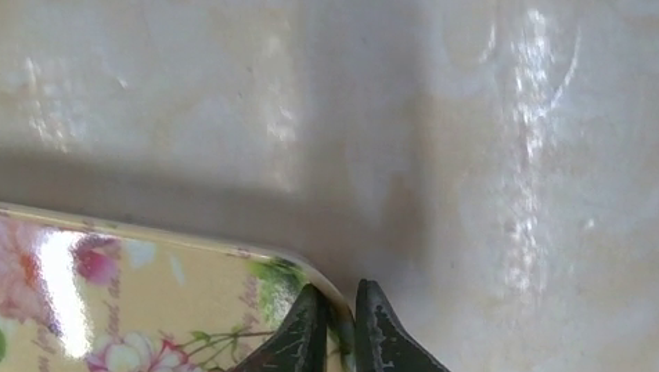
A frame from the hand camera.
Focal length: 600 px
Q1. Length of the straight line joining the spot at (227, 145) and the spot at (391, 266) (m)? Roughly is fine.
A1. ~0.05 m

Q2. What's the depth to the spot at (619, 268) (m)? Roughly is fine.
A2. I'd say 0.14 m.

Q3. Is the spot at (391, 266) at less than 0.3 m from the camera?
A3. yes

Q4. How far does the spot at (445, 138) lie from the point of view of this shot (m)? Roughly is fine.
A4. Its depth is about 0.13 m.

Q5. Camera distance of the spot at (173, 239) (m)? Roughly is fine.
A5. Roughly 0.15 m.

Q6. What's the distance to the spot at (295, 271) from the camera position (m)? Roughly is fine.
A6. Somewhere near 0.15 m.

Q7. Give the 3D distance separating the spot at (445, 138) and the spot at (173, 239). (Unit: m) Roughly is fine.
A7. My estimate is 0.07 m.

